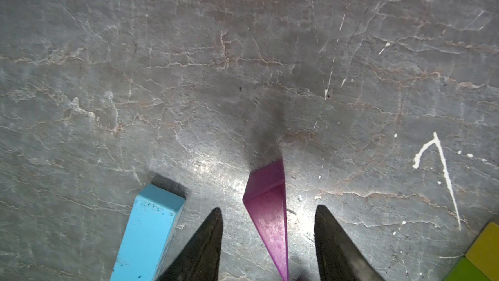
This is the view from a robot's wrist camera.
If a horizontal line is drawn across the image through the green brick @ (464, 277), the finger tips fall above it.
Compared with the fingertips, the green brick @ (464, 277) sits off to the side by 13 cm to the right.
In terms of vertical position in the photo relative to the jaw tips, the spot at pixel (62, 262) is further down.
